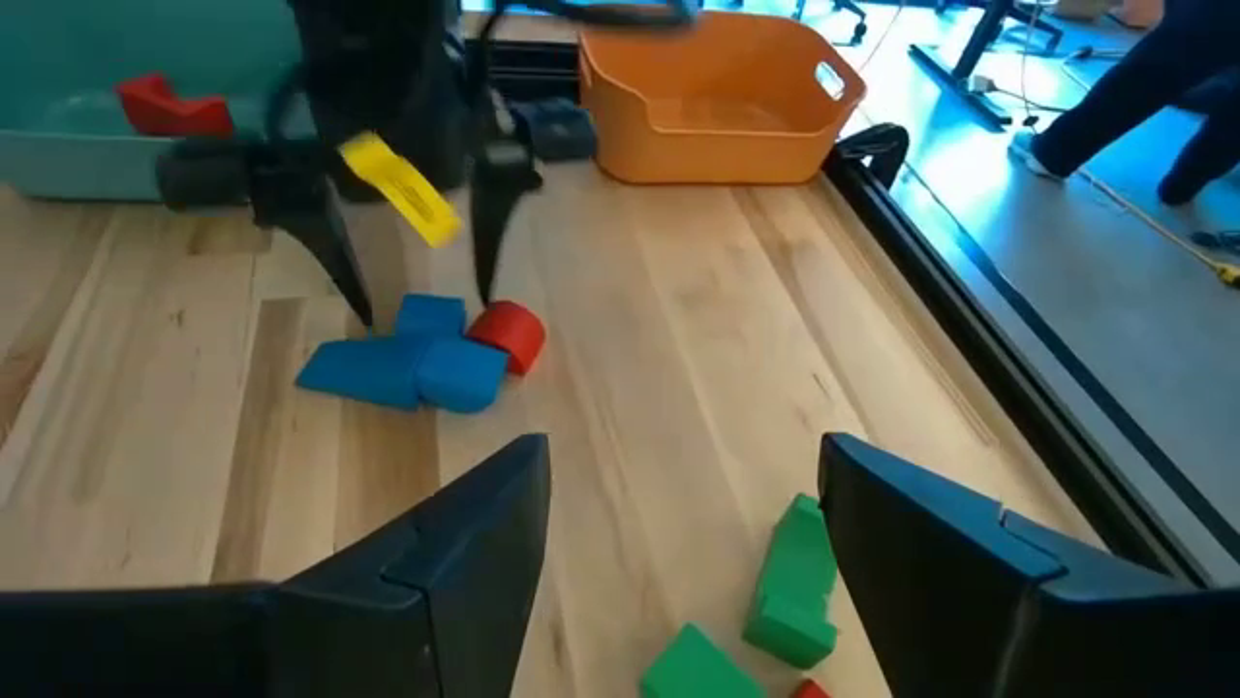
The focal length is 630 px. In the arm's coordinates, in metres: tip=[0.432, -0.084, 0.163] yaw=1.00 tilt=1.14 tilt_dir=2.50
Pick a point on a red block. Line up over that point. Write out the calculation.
Red block: at (506, 328)
Going straight down, the gripper lands: below the picture
Gap right in the picture ≈ -0.054 m
Gap up in the picture ≈ 0.171 m
Picture right, in the arm's axes = (cos(yaw), sin(yaw)) = (cos(1.00), sin(1.00)) = (0.540, 0.841)
Picture up, in the arm's axes = (-sin(yaw), cos(yaw)) = (-0.841, 0.540)
Move = gap right · picture right + gap up · picture up = -0.054 · (0.540, 0.841) + 0.171 · (-0.841, 0.540) = (-0.173, 0.047) m
Goal = tip + move = (0.432, -0.084) + (-0.173, 0.047) = (0.259, -0.037) m
Distance to move = √((-0.173)² + 0.047²) = 0.179 m
Lined up before the move (within 0.02 m)? 0.179 ≥ 0.02, so no
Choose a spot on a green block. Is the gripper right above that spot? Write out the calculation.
Green block: at (694, 671)
Going straight down, the gripper lands: below the picture
Gap right in the picture ≈ 0.035 m
Gap up in the picture ≈ 0.013 m
Picture right, in the arm's axes = (cos(yaw), sin(yaw)) = (cos(1.00), sin(1.00)) = (0.540, 0.841)
Picture up, in the arm's axes = (-sin(yaw), cos(yaw)) = (-0.841, 0.540)
Move = gap right · picture right + gap up · picture up = 0.035 · (0.540, 0.841) + 0.013 · (-0.841, 0.540) = (0.008, 0.036) m
Goal = tip + move = (0.432, -0.084) + (0.008, 0.036) = (0.440, -0.048) m
Distance to move = √(0.008² + 0.036²) = 0.037 m
Lined up (within 0.02 m)? 0.037 ≥ 0.02, so no
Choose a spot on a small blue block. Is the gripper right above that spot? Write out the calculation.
Small blue block: at (462, 367)
Going straight down, the gripper lands: below the picture
Gap right in the picture ≈ -0.072 m
Gap up in the picture ≈ 0.143 m
Picture right, in the arm's axes = (cos(yaw), sin(yaw)) = (cos(1.00), sin(1.00)) = (0.540, 0.841)
Picture up, in the arm's axes = (-sin(yaw), cos(yaw)) = (-0.841, 0.540)
Move = gap right · picture right + gap up · picture up = -0.072 · (0.540, 0.841) + 0.143 · (-0.841, 0.540) = (-0.159, 0.017) m
Goal = tip + move = (0.432, -0.084) + (-0.159, 0.017) = (0.273, -0.067) m
Distance to move = √((-0.159)² + 0.017²) = 0.160 m
Lined up (within 0.02 m)? 0.160 ≥ 0.02, so no
